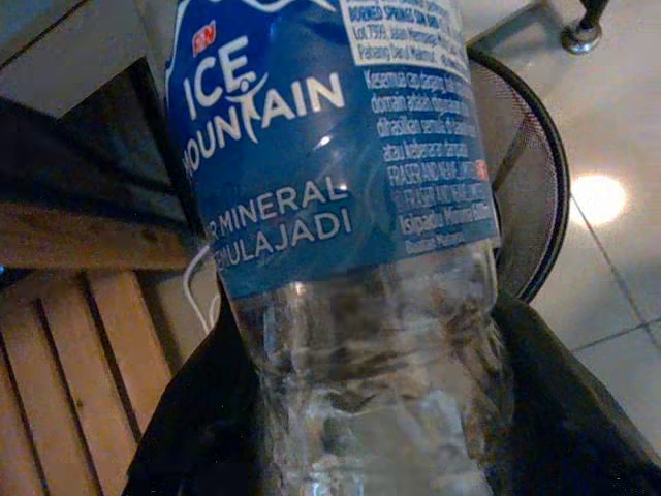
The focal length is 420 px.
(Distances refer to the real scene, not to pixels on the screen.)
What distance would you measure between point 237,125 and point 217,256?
0.021 metres

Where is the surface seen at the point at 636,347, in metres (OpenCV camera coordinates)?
(0.361, 0.120, 0.499)

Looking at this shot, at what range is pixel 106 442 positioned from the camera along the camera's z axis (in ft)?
1.773

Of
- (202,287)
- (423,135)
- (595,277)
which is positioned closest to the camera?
(423,135)

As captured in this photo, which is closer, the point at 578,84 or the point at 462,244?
the point at 462,244

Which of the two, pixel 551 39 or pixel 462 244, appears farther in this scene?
pixel 551 39

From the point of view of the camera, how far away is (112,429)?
0.538 m

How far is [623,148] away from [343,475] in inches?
23.10

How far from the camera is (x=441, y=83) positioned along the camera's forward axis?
63 mm

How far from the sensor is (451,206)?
62 millimetres

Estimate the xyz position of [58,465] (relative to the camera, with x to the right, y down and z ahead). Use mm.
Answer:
(-371, 294, 563)

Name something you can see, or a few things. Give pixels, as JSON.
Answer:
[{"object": "clear plastic water bottle", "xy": [341, 259]}]

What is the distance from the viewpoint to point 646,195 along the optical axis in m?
0.502

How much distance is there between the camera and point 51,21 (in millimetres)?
306

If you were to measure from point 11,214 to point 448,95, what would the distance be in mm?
413

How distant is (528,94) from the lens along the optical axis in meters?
0.310

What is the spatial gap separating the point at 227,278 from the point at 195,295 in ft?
2.032

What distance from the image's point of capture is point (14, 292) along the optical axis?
1.898ft
